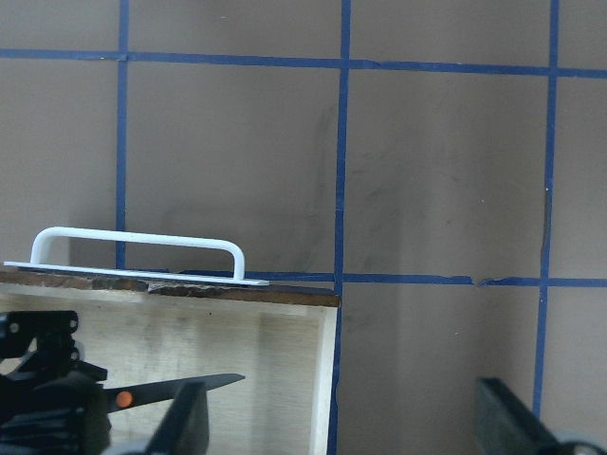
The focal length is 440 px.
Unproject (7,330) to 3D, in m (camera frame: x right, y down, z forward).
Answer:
(-0.169, 0.059, 0.244)

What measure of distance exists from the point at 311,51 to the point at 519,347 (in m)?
0.42

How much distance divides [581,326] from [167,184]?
0.51 meters

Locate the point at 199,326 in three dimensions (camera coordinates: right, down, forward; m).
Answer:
(-0.096, 0.089, 0.384)

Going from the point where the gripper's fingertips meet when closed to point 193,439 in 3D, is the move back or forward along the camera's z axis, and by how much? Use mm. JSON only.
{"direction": "back", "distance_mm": 32}

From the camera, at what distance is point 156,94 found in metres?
0.48

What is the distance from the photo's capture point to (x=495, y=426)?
12.9 cm

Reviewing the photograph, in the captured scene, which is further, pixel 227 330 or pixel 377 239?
pixel 377 239

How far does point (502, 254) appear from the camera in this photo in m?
0.51

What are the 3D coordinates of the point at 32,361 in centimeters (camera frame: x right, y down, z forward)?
(-16.7, 8.3, 26.3)

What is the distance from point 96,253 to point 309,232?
0.24m

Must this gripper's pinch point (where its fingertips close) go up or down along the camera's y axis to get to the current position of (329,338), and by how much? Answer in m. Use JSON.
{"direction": "down", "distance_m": 0.029}

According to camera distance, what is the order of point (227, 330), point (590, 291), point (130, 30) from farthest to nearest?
1. point (590, 291)
2. point (130, 30)
3. point (227, 330)

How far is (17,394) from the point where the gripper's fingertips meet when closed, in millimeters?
204

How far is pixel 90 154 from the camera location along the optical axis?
0.48 metres

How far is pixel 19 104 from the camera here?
47.9cm

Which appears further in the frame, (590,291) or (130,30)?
(590,291)

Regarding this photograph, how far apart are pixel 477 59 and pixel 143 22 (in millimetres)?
373

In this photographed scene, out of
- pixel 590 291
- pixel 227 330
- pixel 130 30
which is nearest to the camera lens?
pixel 227 330

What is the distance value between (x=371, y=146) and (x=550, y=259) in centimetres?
24.7

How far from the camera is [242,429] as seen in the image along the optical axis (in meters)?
0.38

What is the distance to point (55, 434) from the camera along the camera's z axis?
0.822ft

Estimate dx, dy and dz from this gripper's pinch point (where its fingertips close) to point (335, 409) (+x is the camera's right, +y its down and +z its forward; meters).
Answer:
(0.020, 0.153, 0.347)

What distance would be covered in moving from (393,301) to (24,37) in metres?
0.50

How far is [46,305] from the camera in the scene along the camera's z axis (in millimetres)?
381

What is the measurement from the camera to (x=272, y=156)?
0.49 m

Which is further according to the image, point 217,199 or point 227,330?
point 217,199
